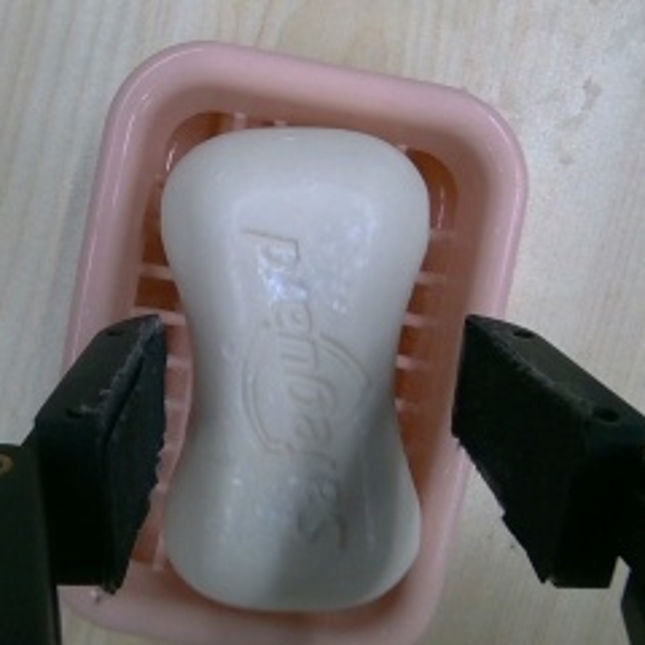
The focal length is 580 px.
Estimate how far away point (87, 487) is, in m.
0.07
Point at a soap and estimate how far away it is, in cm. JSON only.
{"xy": [296, 364], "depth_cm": 10.1}
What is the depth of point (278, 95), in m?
0.12
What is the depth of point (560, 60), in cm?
14.3
